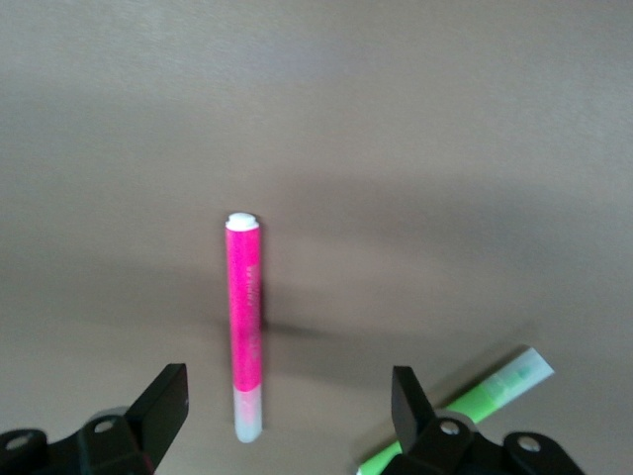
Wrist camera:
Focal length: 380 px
Q1. In this photo, does the light green pen located at [496, 394] lie less than 470 mm from the point the shot was taken from?
(A) No
(B) Yes
A1. (B)

Q2. If I drew a straight line from the surface at [480, 445] to the light green pen located at [496, 394], how long would it be?
(A) 119 mm
(B) 253 mm
(C) 173 mm
(D) 82 mm
A2. (A)

Q3. Less than 300 mm from the camera: is that where the surface at [364, 184] is?
(A) Yes
(B) No
A3. (A)

